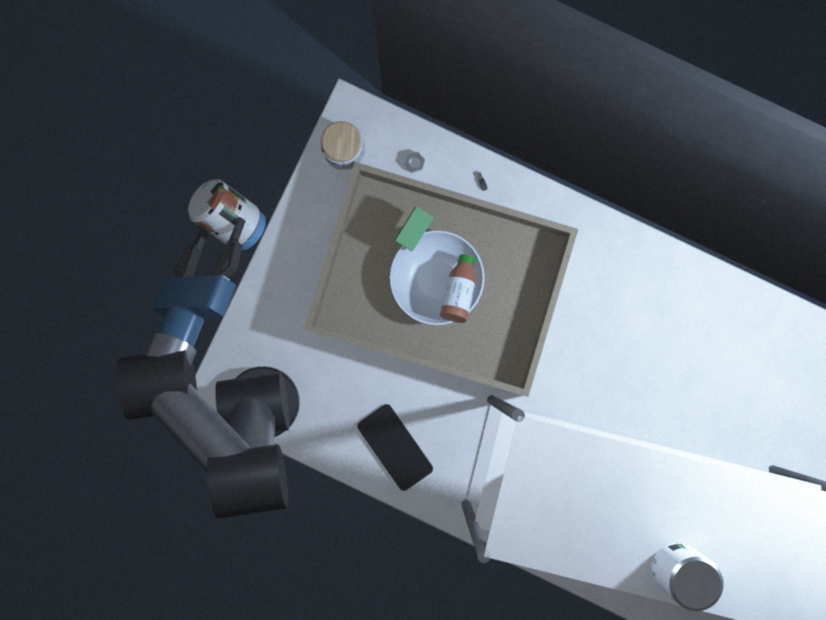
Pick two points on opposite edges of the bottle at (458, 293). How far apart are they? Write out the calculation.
Real size ≈ 11.8 cm
Edge pixels: (452, 320), (468, 255)
Size in the image = √((468 - 452)² + (320 - 255)²) = 67 px
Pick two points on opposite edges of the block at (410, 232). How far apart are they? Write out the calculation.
Real size ≈ 6.7 cm
Edge pixels: (403, 245), (424, 212)
Size in the image = √((424 - 403)² + (245 - 212)²) = 39 px
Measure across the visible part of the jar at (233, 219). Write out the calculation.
Real size ≈ 12.5 cm
Edge pixels: (195, 193), (259, 237)
Size in the image = √((259 - 195)² + (237 - 193)²) = 78 px
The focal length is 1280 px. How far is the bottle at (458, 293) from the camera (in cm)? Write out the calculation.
Depth = focal length · real size / size in the image = 1280 · 11.8 / 67 = 225.4 cm
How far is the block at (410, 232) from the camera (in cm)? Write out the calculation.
Depth = focal length · real size / size in the image = 1280 · 6.7 / 39 = 219.9 cm
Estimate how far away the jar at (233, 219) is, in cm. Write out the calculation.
Depth = focal length · real size / size in the image = 1280 · 12.5 / 78 = 205.1 cm
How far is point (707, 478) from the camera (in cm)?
166.7
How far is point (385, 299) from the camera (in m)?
2.252
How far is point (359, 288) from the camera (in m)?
2.253
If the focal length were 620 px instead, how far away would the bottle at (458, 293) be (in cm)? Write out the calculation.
Depth = focal length · real size / size in the image = 620 · 11.8 / 67 = 109.2 cm
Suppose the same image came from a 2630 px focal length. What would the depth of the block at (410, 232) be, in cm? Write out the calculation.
Depth = focal length · real size / size in the image = 2630 · 6.7 / 39 = 451.8 cm
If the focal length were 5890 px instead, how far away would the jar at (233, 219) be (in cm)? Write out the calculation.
Depth = focal length · real size / size in the image = 5890 · 12.5 / 78 = 943.9 cm
